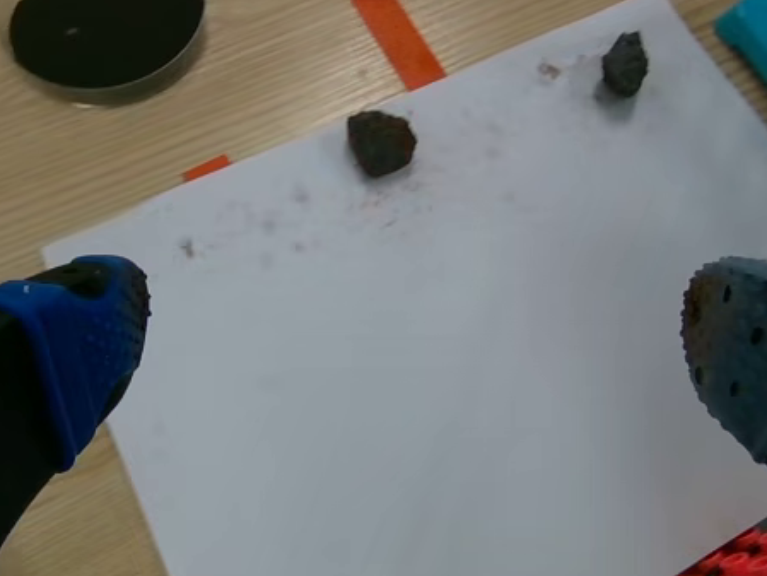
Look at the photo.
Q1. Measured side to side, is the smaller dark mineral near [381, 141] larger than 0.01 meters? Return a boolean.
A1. True

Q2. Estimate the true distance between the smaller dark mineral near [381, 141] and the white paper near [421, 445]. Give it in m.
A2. 0.116 meters

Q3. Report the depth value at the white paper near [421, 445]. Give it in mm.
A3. The camera is 237 millimeters from the white paper near [421, 445].

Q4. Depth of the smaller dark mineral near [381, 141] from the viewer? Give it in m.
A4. About 0.262 meters.

